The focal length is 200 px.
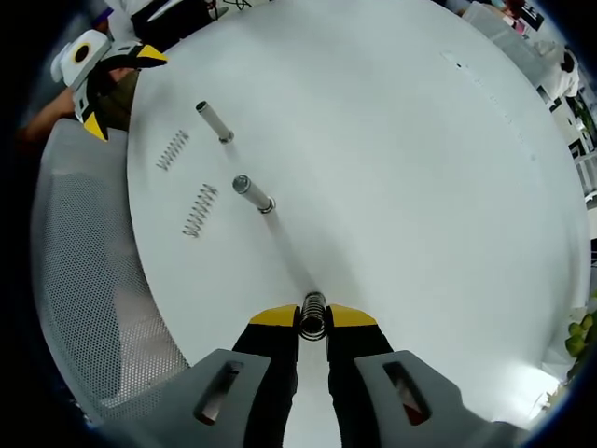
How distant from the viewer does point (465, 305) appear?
0.139 metres

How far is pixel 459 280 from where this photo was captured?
14.5 cm

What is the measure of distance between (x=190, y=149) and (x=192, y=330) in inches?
7.87

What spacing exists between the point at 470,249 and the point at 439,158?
101 mm

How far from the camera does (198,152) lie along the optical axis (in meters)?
0.190

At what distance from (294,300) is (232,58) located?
1.151 feet

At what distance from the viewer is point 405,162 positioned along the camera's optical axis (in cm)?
16.9

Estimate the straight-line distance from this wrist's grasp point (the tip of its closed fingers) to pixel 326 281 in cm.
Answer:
3.5

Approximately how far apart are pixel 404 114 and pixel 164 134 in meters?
0.306

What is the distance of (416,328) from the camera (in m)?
0.141

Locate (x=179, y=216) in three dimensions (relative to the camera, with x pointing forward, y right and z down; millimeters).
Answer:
(178, -133, -4)

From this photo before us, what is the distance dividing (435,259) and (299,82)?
241 mm

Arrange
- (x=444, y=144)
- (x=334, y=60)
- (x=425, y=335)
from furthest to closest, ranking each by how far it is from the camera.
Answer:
(x=334, y=60), (x=444, y=144), (x=425, y=335)

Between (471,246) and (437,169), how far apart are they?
88 millimetres

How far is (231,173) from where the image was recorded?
0.181m

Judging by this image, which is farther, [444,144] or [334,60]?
[334,60]

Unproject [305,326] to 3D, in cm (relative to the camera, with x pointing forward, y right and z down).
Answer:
(10.0, 0.0, 6.0)

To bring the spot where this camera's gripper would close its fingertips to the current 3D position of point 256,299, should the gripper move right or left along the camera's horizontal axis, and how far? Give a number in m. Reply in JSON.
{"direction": "left", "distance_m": 0.046}

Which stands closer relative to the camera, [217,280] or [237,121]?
[217,280]

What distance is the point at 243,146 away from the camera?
0.185m

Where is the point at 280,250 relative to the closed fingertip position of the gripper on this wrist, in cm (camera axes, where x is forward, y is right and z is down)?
(3.8, -2.6, -3.6)

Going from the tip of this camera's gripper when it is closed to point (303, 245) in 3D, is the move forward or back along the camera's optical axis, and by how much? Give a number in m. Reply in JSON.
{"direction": "forward", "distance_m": 0.038}

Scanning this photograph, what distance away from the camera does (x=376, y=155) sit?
0.173 m

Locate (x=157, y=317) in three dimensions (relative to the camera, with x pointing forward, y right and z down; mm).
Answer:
(165, -179, 117)

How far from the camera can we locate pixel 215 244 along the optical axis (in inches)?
6.67

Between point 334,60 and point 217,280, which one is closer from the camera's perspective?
point 217,280

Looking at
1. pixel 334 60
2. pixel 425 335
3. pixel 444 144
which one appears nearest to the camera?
pixel 425 335
